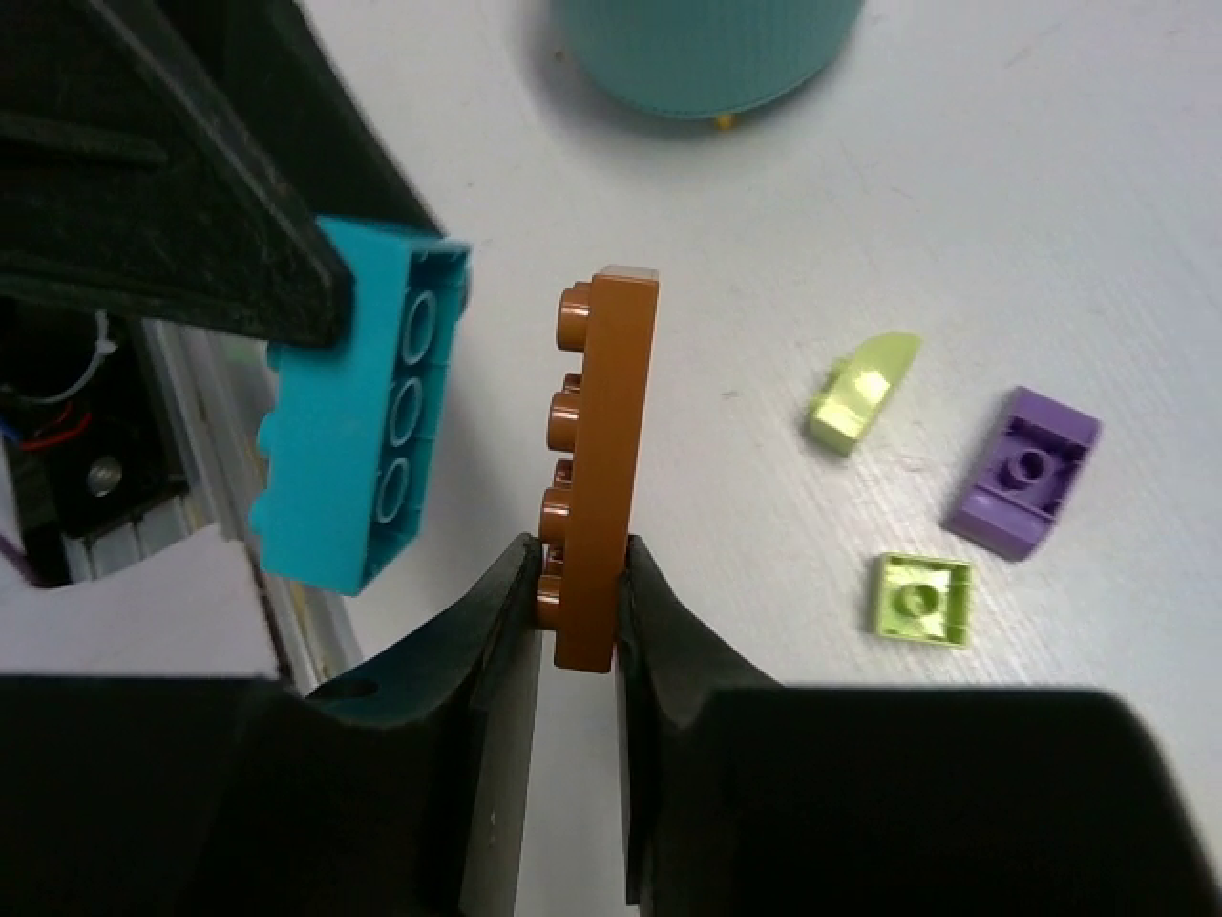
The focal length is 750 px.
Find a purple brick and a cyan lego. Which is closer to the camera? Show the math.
Purple brick: at (1041, 444), depth ≈ 28.1 cm
Cyan lego: at (350, 430), depth ≈ 12.0 cm
Compare the depths: 12.0 < 28.1
Answer: cyan lego
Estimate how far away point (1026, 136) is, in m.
0.317
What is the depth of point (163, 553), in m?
0.374
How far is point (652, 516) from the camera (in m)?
0.324
